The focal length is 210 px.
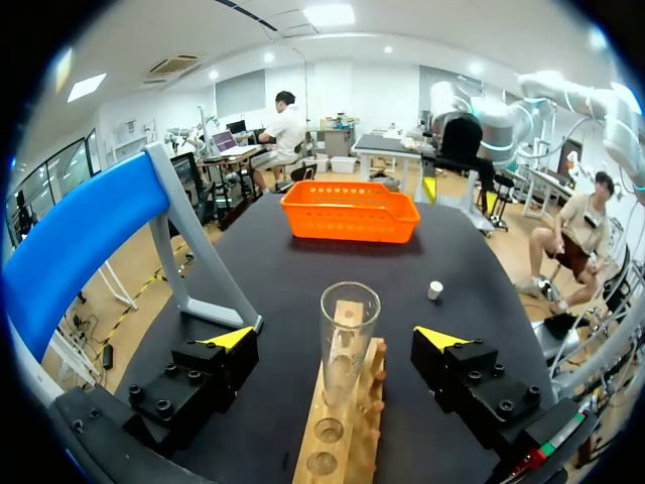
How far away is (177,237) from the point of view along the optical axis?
199.5cm

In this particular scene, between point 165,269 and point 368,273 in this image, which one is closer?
point 165,269

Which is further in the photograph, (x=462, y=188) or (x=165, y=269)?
(x=462, y=188)

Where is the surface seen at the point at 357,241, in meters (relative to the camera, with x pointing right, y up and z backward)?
(0.053, 0.023, -0.467)

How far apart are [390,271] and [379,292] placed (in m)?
0.060

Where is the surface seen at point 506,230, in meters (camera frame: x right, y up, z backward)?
(2.171, 0.270, -2.023)

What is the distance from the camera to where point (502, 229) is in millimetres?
2043

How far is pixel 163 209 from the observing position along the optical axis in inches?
6.46

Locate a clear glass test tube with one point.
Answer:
(348, 338)

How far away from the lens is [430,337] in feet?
0.259

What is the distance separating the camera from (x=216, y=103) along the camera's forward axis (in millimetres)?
4310

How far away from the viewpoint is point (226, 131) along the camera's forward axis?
1.822m

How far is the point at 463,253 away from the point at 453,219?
176mm

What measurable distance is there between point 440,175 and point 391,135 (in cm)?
196.8

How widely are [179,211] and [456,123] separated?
0.388 metres

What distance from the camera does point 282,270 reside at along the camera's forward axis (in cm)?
39.2

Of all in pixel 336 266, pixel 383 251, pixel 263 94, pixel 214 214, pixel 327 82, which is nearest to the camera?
pixel 336 266

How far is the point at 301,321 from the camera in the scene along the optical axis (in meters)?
0.303
